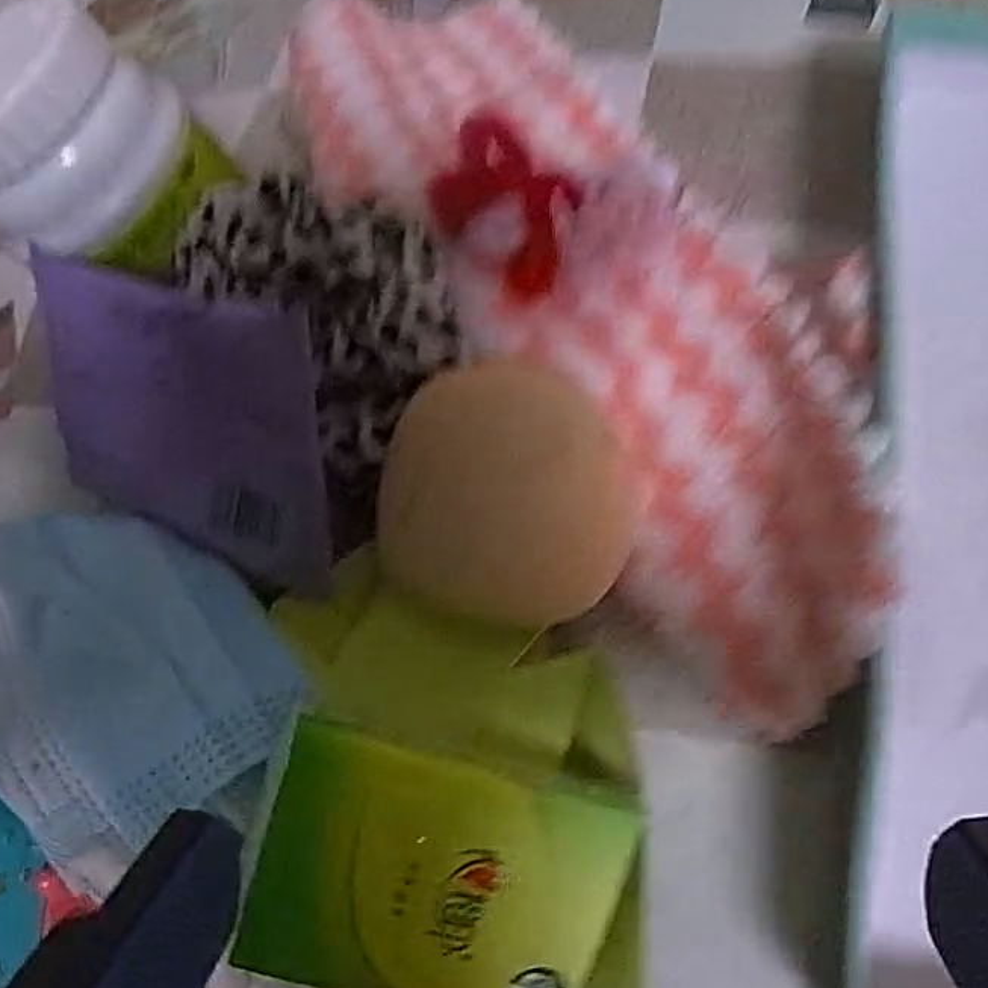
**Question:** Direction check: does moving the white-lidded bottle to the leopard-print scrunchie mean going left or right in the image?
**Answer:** right

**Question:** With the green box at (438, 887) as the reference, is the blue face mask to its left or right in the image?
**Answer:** left

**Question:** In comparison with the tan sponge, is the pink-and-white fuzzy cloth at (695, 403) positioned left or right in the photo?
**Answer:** right

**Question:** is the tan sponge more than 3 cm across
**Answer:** yep

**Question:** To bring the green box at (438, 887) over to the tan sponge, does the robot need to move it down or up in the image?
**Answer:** up

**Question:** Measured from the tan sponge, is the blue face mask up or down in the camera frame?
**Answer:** down

